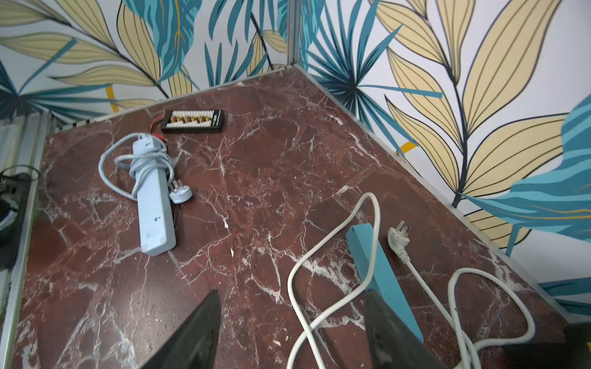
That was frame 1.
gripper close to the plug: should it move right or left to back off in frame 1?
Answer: right
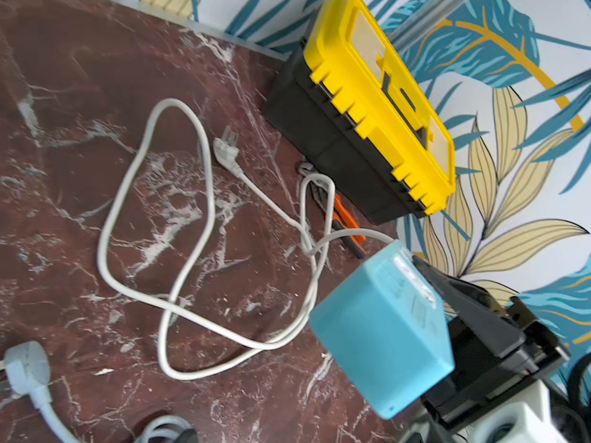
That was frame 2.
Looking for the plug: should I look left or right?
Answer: left
